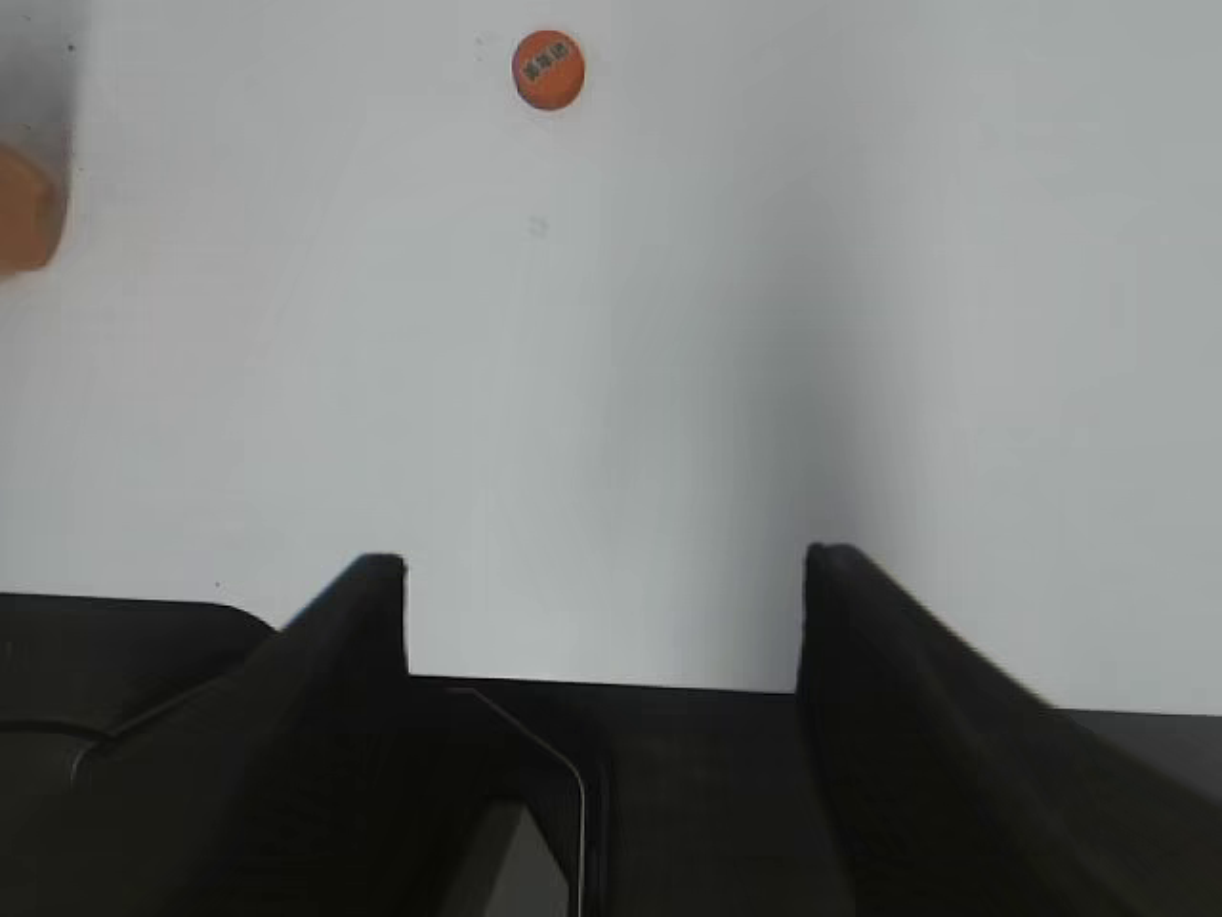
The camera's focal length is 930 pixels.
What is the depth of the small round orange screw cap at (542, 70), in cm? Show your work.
Actual size ~ 2.8 cm
Edge pixels: (514, 70), (585, 70)
Size in the image = 585 - 514 = 71 px
Depth = focal length * actual size / size in the image = 930 * 2.8 / 71 = 36.7 cm
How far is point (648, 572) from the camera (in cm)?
37.0
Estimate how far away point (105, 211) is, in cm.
39.2
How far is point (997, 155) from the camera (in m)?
0.376
